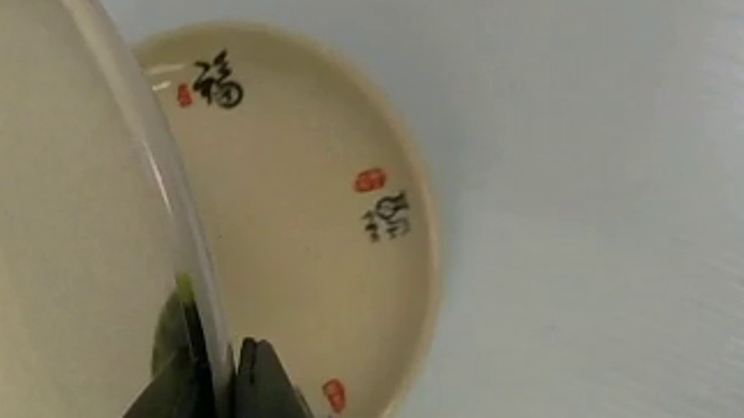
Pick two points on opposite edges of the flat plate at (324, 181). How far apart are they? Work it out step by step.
Real size ≈ 12.6 cm
Opposite edges: (252, 27), (384, 416)
Size in pixels = √((384 − 252)² + (416 − 27)²) = 411 px
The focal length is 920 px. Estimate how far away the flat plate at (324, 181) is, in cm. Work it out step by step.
Distance = focal length × real size ÷ size in pixels = 920 × 12.6 ÷ 411 = 28.2 cm
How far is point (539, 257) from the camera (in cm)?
27.2
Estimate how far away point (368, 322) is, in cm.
27.7
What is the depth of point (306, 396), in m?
0.282
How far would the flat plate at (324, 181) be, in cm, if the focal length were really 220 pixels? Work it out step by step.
Distance = focal length × real size ÷ size in pixels = 220 × 12.6 ÷ 411 = 6.7 cm
